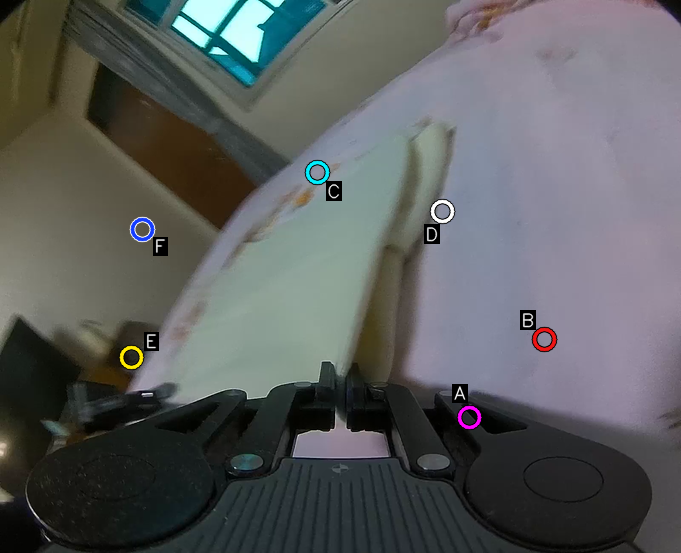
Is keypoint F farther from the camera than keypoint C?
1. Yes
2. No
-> 1
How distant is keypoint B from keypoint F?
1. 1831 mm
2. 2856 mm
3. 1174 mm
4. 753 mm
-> 2
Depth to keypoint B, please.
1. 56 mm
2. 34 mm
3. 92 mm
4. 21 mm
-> 3
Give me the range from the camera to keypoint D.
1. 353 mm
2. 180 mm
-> 2
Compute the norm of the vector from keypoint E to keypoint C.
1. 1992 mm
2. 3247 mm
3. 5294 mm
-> 1
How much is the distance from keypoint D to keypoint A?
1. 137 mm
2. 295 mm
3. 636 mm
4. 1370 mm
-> 1
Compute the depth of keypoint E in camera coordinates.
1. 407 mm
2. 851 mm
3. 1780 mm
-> 3
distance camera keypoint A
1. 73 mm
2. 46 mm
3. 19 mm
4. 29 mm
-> 1
